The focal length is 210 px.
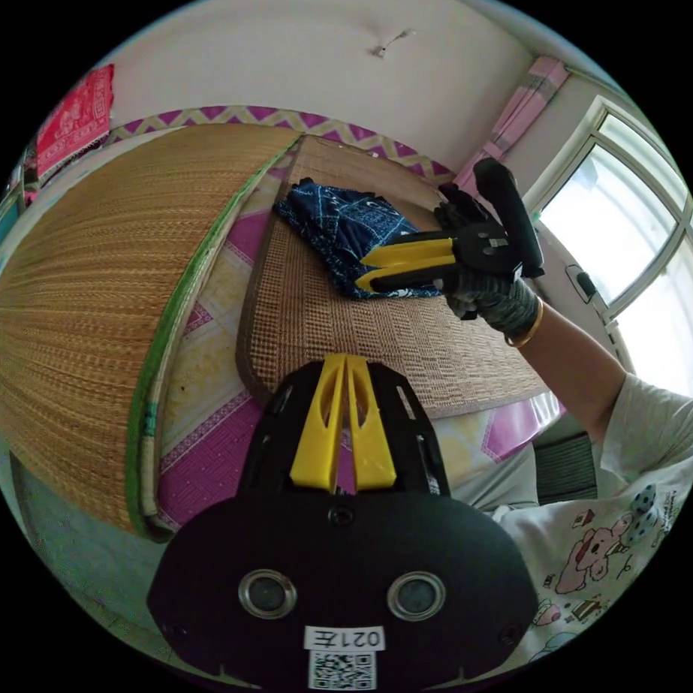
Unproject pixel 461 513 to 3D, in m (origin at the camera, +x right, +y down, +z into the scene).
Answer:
(0.033, 0.047, 0.043)

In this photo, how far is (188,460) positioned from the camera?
0.19 metres

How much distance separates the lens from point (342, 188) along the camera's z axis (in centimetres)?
74.4

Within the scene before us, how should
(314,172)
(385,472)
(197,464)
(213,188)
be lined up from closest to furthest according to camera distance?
1. (385,472)
2. (197,464)
3. (213,188)
4. (314,172)

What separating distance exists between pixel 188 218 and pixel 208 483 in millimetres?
516

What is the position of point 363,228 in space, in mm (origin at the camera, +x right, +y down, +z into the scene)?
(38, -278, 456)

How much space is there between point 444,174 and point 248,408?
3.12 m

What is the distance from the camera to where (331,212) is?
0.46 meters

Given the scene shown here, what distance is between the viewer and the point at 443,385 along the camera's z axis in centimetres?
38.6

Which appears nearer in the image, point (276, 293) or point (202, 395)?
point (202, 395)

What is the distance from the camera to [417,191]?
124.2 centimetres

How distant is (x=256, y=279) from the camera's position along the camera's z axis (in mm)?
345

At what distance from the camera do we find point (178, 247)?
302 millimetres

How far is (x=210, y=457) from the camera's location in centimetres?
20.7

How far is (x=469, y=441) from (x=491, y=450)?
8.3 centimetres

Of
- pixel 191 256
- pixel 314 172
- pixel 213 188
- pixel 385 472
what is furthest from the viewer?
pixel 314 172

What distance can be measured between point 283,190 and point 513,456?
999 millimetres

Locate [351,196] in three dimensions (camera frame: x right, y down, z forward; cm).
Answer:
(1.3, -46.1, 55.8)

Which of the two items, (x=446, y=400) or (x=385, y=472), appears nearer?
(x=385, y=472)

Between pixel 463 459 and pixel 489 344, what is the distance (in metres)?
0.36

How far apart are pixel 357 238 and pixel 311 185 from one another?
271 millimetres

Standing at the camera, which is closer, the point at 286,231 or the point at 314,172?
the point at 286,231

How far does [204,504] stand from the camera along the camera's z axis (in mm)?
174
